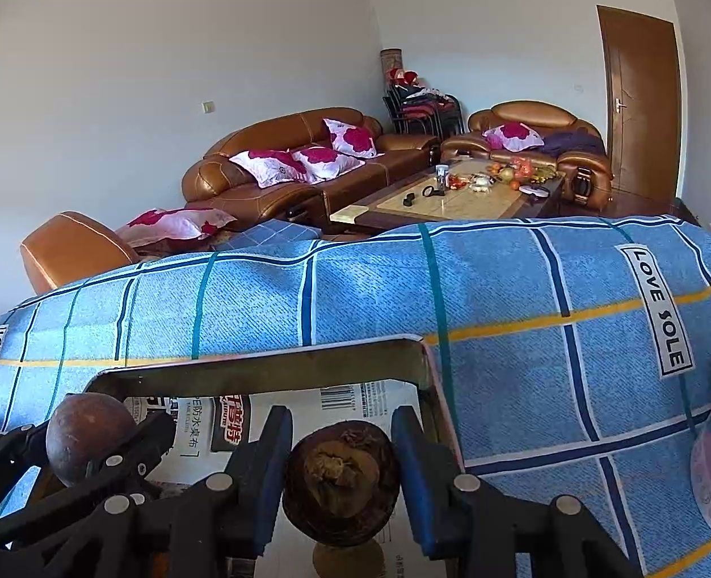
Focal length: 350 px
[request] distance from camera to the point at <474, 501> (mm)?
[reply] 65 mm
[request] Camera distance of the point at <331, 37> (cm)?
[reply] 296.7 cm
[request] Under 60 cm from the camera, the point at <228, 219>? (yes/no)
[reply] no
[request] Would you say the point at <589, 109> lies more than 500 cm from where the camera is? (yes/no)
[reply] no
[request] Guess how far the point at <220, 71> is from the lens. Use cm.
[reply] 221.0 cm
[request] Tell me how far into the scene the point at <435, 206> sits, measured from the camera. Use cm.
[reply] 138.4 cm
